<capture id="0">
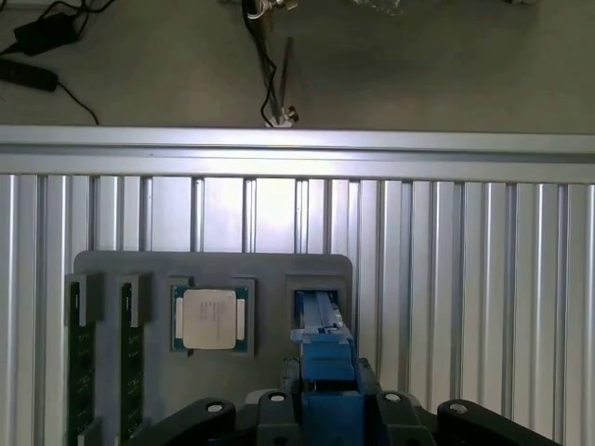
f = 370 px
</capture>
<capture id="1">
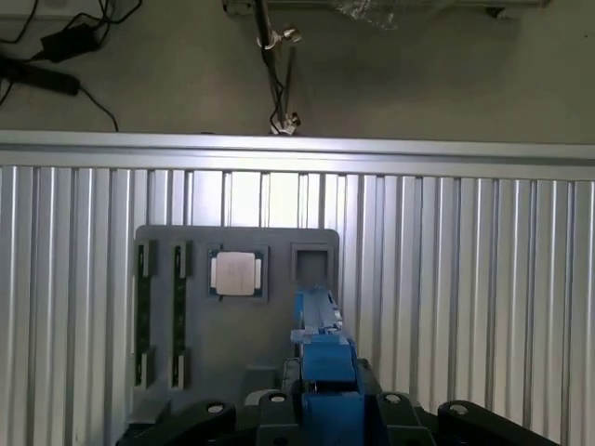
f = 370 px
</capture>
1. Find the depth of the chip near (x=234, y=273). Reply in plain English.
Around 13.8 inches.
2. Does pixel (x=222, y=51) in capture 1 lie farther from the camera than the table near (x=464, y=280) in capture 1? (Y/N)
Y
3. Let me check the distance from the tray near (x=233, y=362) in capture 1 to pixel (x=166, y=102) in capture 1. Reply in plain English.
43.1 inches or so.
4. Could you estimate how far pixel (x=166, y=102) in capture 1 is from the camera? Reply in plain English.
48.4 inches or so.
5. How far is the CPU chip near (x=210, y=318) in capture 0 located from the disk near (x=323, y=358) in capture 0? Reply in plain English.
5.6 inches or so.
